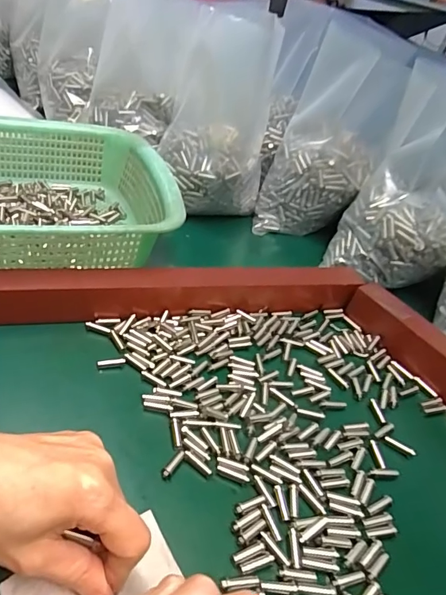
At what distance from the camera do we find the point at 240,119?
0.521 m

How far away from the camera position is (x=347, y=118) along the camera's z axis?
498mm

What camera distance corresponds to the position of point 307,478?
31.0cm

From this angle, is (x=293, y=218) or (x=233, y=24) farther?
(x=293, y=218)

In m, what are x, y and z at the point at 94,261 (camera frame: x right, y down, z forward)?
(-0.116, -0.033, 0.382)

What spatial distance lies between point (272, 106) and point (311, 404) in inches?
15.48

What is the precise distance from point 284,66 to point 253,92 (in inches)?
4.44

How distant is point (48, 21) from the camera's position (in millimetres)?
616

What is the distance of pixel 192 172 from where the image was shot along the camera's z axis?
48.7cm

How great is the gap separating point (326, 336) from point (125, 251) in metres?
0.197

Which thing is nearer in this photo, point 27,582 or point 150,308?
point 27,582

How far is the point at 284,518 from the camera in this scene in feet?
0.935

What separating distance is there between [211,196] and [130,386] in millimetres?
264

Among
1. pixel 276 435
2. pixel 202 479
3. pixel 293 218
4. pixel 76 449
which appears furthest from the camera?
pixel 293 218

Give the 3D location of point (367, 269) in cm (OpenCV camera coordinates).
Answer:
(14.6, -3.2, 49.0)

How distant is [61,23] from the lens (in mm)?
598

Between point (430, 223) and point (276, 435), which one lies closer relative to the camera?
point (276, 435)

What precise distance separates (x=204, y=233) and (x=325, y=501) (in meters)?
0.317

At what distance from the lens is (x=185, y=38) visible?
1.518ft

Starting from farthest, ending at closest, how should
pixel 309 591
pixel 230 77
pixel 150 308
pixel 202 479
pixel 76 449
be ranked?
pixel 230 77 → pixel 150 308 → pixel 202 479 → pixel 309 591 → pixel 76 449

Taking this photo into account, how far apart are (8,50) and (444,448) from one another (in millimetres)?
838

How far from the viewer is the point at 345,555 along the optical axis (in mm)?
278

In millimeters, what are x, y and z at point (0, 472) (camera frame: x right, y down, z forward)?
(-101, 79, 193)
